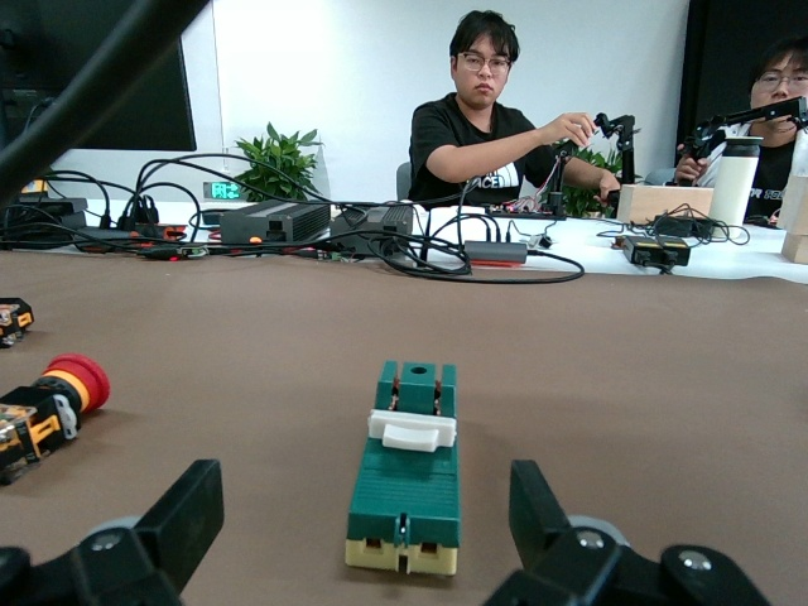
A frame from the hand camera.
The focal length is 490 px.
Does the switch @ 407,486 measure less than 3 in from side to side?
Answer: yes
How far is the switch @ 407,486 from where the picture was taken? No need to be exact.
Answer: ~0.20 m
